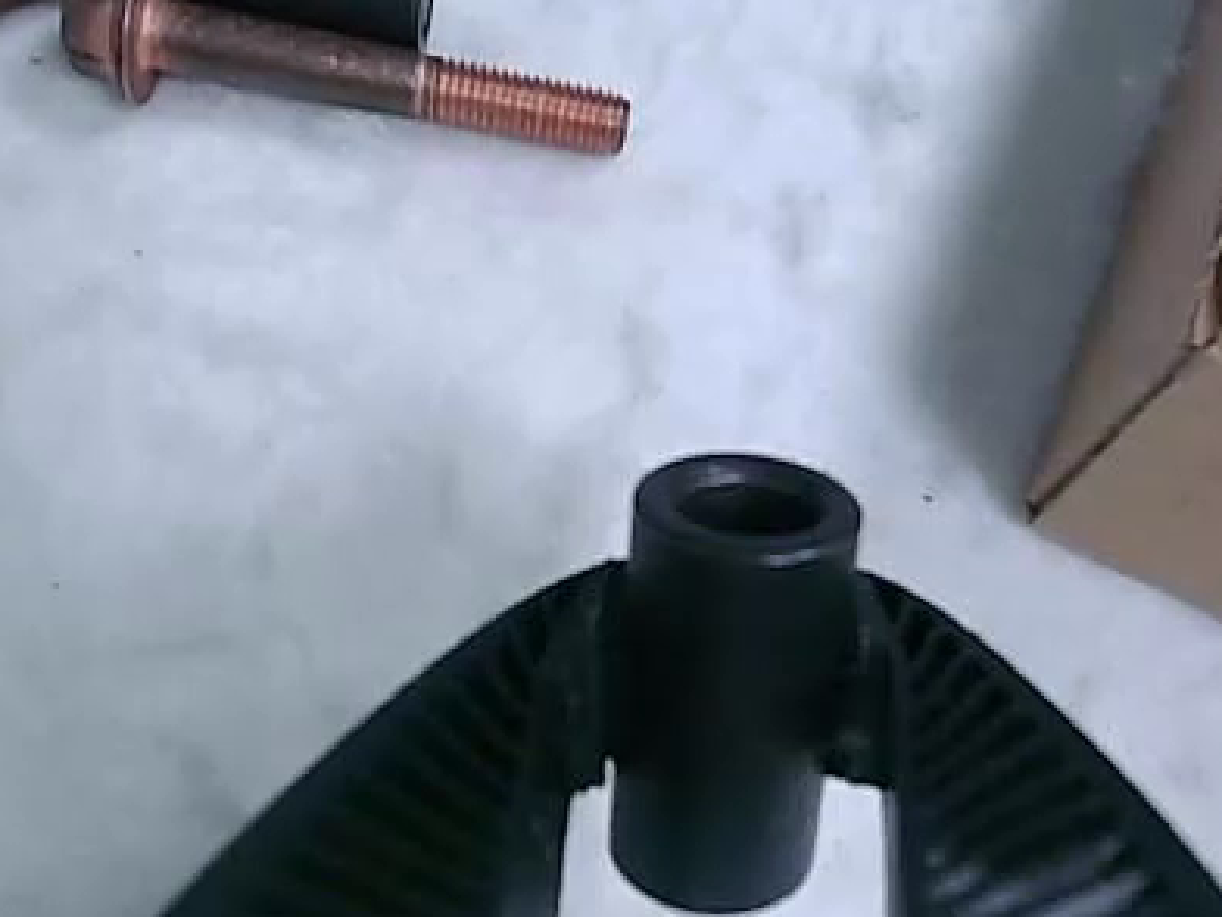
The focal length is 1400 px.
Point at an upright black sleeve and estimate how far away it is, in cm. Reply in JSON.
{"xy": [743, 709], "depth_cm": 11.9}
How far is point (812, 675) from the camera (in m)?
0.120
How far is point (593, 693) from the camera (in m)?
0.119
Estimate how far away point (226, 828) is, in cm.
15.5
